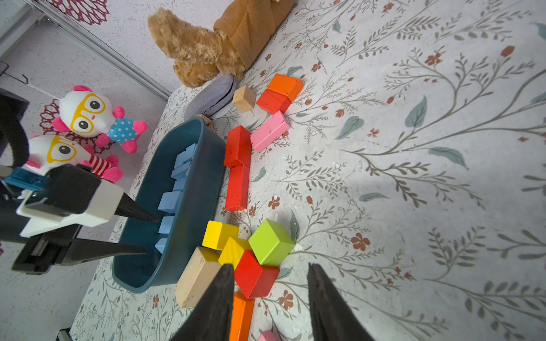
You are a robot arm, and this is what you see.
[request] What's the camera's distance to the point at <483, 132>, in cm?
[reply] Looks like 14.6 cm.
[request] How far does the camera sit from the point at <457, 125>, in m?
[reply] The camera is 0.157 m from the point at <457, 125>.
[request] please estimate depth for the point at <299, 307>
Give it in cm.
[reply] Its depth is about 17.7 cm.
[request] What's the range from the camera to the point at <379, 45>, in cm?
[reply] Close to 23.6 cm.
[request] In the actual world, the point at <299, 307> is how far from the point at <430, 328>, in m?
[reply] About 0.097 m, straight-line.
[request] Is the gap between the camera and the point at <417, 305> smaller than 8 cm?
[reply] no
